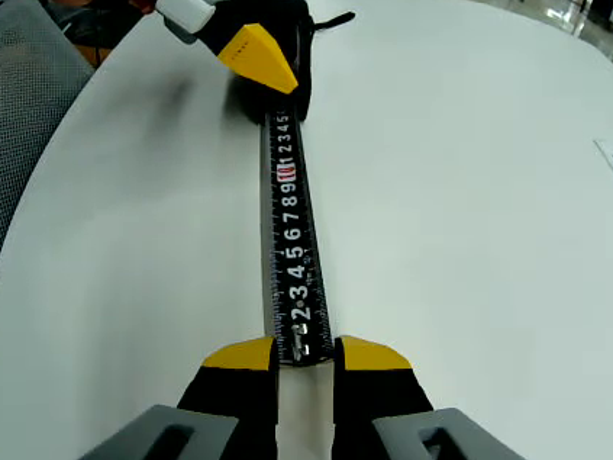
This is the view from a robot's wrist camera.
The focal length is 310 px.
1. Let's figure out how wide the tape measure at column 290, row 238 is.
2.4 cm.
